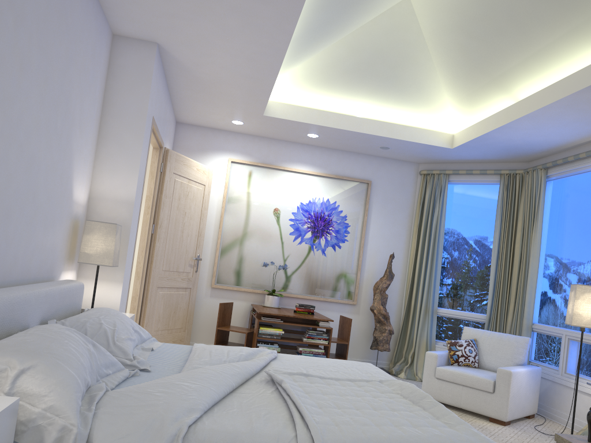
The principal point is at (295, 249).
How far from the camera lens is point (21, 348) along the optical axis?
4.95 ft

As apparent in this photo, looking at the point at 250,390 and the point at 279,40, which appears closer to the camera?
the point at 250,390

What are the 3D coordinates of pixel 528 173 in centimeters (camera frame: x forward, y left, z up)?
(529, -241, 78)

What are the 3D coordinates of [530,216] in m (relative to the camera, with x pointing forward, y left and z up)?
(5.21, -2.40, 0.34)

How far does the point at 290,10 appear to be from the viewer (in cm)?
291

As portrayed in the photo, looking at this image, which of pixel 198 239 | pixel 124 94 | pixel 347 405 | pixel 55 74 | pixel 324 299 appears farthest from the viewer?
pixel 324 299

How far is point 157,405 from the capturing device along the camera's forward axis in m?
1.63

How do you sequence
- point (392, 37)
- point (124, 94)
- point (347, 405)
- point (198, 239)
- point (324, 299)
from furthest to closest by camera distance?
point (324, 299), point (198, 239), point (392, 37), point (124, 94), point (347, 405)

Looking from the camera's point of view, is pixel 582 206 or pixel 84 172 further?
pixel 582 206

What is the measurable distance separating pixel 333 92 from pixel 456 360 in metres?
2.82

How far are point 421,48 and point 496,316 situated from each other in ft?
9.33

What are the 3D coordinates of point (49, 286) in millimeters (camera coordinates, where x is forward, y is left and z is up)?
(2376, 1144, -177)

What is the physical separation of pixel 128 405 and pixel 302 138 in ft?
14.7

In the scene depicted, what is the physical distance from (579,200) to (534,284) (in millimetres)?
907

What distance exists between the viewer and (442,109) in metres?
5.21

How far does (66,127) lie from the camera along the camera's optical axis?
9.20 ft

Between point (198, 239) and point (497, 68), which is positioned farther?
point (198, 239)

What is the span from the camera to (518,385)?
13.9ft

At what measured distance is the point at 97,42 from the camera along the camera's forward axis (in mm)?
3181

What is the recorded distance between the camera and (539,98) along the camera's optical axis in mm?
3921

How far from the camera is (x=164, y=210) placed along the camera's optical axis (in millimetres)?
4831

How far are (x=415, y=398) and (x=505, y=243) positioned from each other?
12.5ft

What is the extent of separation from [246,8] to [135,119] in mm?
1143
